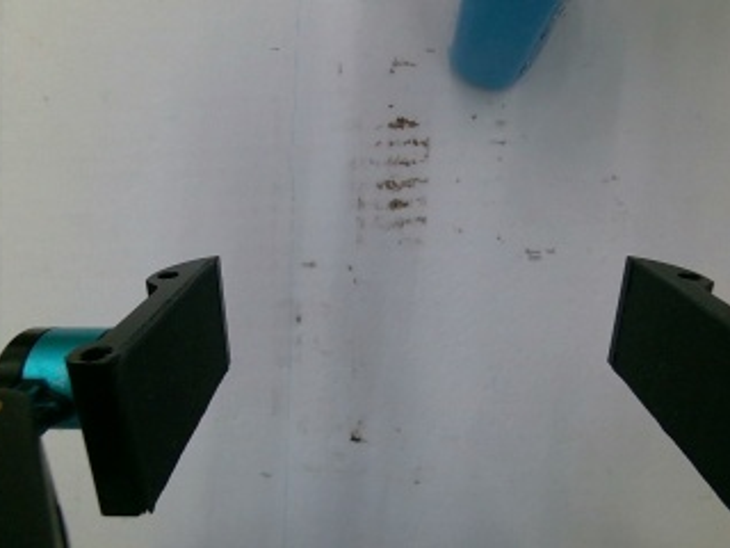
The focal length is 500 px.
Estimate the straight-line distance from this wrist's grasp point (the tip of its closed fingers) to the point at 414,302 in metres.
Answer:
0.165

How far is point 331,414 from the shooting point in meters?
0.283

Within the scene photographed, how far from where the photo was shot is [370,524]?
0.283m

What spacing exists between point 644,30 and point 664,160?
0.071m

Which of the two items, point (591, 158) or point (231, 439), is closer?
point (591, 158)

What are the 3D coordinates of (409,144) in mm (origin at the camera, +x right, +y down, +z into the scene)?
(25, -72, 274)

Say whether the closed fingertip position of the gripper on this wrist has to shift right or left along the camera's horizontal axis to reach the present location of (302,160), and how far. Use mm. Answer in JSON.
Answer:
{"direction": "left", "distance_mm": 48}

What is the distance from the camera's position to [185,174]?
0.286 m

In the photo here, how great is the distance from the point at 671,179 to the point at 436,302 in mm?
143

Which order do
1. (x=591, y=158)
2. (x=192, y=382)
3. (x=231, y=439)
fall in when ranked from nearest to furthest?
1. (x=192, y=382)
2. (x=591, y=158)
3. (x=231, y=439)

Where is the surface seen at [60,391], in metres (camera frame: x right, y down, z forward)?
(-0.046, 0.018, 0.076)

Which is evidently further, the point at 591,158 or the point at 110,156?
the point at 110,156

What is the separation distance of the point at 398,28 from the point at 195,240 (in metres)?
0.166

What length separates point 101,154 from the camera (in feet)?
0.951

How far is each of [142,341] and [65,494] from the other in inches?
11.77

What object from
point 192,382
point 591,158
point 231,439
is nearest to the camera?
point 192,382

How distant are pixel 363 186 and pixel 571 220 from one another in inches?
4.55

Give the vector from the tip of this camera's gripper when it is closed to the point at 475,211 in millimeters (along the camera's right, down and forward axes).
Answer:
(48, -41, 159)

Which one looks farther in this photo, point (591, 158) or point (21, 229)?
point (21, 229)

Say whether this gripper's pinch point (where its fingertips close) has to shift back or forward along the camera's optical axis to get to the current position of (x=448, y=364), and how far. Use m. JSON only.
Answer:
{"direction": "forward", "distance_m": 0.164}

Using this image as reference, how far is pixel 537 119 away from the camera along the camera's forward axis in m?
0.268

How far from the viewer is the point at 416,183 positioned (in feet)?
0.899

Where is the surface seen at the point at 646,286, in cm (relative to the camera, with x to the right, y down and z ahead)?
(5.4, 0.2, 9.4)

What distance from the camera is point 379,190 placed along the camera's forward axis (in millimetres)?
276

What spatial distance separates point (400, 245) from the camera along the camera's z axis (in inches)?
10.86

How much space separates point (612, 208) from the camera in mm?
265

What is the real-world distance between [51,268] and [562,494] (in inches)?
12.74
